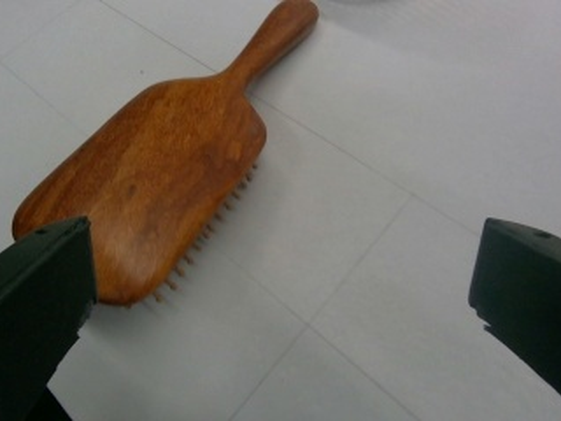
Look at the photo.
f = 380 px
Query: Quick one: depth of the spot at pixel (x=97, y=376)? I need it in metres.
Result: 0.182
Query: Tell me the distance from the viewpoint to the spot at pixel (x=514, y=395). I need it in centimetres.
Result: 17.6
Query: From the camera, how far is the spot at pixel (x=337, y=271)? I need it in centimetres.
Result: 20.1
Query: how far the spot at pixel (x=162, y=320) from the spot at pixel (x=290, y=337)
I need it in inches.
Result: 2.6
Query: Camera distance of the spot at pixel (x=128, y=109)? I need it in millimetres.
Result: 201
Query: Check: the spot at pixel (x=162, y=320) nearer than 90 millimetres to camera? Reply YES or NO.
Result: NO
